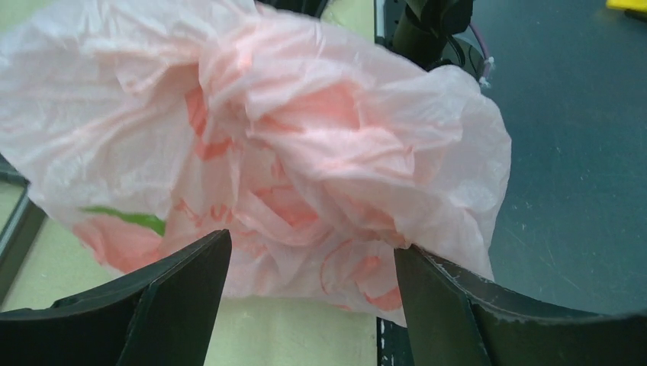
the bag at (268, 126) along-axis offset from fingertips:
0.3 inches
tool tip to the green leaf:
3.2 inches
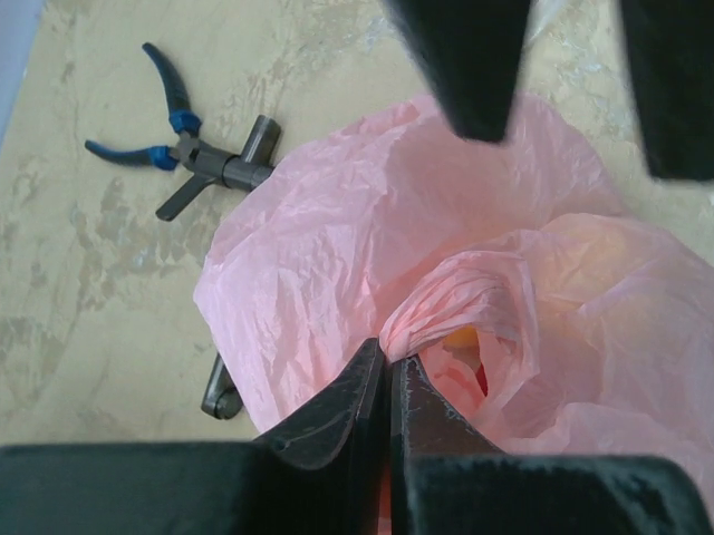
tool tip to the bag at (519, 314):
1.6 inches
